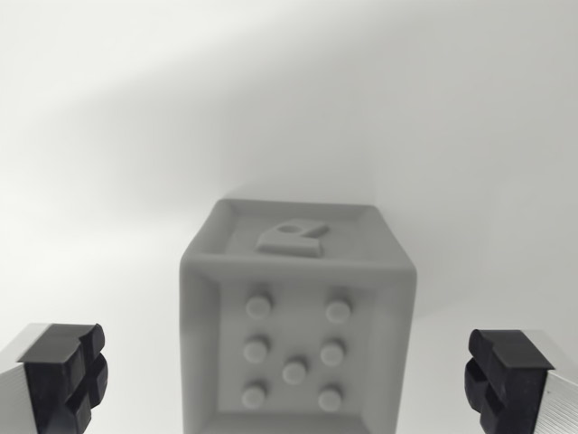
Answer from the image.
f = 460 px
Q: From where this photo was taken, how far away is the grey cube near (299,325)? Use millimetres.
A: Maybe 114 mm.
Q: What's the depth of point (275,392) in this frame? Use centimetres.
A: It's roughly 12.0 cm from the lens.
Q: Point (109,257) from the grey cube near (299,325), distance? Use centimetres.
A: ~8.3 cm
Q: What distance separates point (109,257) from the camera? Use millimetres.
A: 161 mm.
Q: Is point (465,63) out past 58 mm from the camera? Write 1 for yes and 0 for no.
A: 1
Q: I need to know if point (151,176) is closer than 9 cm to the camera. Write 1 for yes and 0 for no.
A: 0
